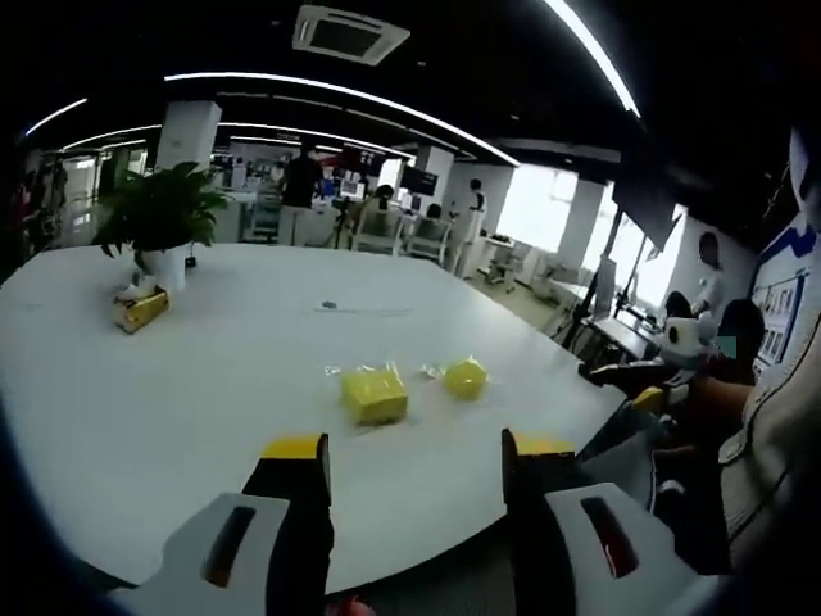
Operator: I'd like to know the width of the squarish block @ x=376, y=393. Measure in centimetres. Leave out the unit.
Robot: 10.0
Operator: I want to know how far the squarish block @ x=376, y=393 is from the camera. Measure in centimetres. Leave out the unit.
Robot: 38.2
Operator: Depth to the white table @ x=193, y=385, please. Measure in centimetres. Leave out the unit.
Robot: 30.0
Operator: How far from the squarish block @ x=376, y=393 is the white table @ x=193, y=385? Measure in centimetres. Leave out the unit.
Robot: 29.7
